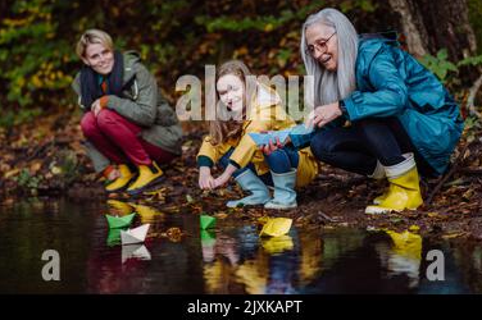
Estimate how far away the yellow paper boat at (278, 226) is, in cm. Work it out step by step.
Opposite edges: (262, 226), (291, 227)
Real size ≈ 19.0 cm
Size in pixels = sqrt((291 - 262)^2 + (227 - 226)^2) = 29 px
Focal length ≈ 870 px
Distance = focal length * real size / size in pixels = 870 * 19.0 / 29 = 570.0 cm
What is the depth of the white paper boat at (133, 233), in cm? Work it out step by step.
Opposite edges: (120, 237), (149, 229)
Real size ≈ 19.1 cm
Size in pixels = sqrt((149 - 120)^2 + (237 - 229)^2) = 30 px
Distance = focal length * real size / size in pixels = 870 * 19.1 / 30 = 553.9 cm
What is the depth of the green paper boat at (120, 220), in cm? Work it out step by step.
Opposite edges: (105, 217), (135, 215)
Real size ≈ 21.3 cm
Size in pixels = sqrt((135 - 105)^2 + (217 - 215)^2) = 30 px
Distance = focal length * real size / size in pixels = 870 * 21.3 / 30 = 617.7 cm
